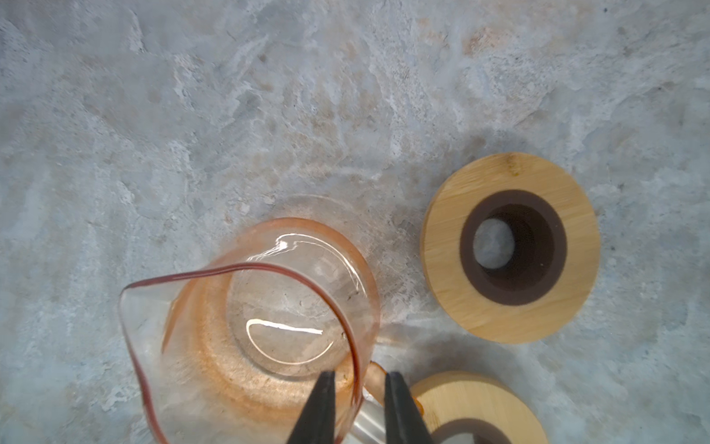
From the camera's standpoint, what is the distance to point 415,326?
0.20 meters

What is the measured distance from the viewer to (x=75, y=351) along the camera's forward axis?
0.633ft

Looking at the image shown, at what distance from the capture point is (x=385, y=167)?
194 millimetres

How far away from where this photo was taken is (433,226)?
170 millimetres

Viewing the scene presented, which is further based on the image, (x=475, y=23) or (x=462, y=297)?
(x=475, y=23)

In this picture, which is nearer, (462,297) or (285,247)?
(462,297)

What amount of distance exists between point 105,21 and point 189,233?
0.447 feet

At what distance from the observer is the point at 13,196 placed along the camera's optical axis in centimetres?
19.2

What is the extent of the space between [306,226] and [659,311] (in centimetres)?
23.8

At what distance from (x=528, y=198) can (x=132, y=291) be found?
0.24m

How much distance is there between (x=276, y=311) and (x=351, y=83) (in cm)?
14.4

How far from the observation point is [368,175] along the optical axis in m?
0.19

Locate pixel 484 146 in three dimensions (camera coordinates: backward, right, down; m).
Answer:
(-0.195, 0.084, -0.046)

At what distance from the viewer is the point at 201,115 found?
192mm

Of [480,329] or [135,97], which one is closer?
[480,329]

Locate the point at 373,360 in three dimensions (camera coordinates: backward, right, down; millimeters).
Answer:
(-195, 12, 82)

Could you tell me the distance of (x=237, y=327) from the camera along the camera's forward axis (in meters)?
0.19
